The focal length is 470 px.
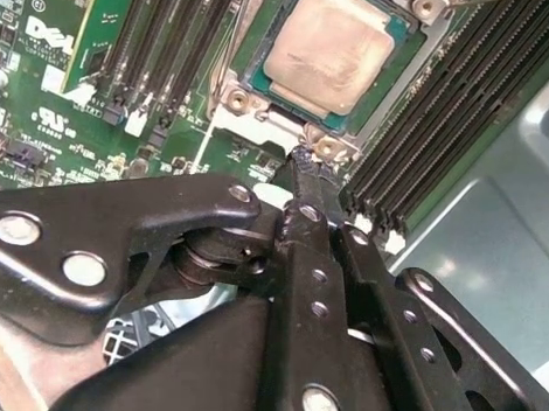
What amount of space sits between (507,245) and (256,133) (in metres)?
0.113

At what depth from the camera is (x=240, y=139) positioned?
0.711ft

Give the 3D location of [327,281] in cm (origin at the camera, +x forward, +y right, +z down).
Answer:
(9.1, 1.0, 1.5)

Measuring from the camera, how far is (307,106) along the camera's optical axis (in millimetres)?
200

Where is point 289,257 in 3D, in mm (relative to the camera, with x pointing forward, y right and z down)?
(95, 3, 11)

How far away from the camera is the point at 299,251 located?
0.097 meters

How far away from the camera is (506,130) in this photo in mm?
213

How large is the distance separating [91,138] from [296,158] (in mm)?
109

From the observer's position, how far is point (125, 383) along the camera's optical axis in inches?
2.30

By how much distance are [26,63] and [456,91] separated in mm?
185

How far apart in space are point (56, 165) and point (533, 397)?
214mm

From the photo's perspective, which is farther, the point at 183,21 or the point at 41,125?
the point at 41,125

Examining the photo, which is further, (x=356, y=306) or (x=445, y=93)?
(x=445, y=93)

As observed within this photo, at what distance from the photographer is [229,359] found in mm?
70

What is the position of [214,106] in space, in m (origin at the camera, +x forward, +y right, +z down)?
(0.206, -0.027, -0.044)

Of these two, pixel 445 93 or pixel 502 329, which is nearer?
pixel 502 329

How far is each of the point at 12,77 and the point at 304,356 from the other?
19.3 cm

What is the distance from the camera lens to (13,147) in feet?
0.713

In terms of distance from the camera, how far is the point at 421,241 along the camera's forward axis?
24.0 cm

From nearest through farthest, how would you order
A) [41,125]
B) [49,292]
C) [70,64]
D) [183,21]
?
[49,292] < [70,64] < [183,21] < [41,125]

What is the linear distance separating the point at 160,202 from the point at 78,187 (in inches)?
0.62

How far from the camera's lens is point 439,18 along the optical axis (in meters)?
0.185

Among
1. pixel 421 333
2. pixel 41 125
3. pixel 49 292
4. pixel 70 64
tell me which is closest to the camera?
pixel 49 292
